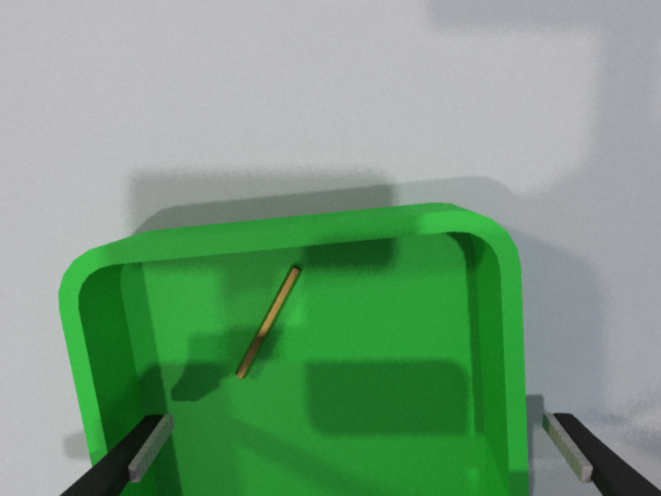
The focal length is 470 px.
Between the tray @ [334, 366] and the spot at pixel [515, 27], the distance is 101 millimetres.
The z-distance from the camera to the tray @ [334, 366] is 132 millimetres.
The spot at pixel [289, 469] lies at a distance from the spot at pixel [504, 145] of about 110 millimetres.
Looking at the spot at pixel [515, 27] and the spot at pixel [6, 445], the one further back is the spot at pixel [6, 445].
The distance between the lens and the spot at pixel [139, 277] is 129 millimetres.
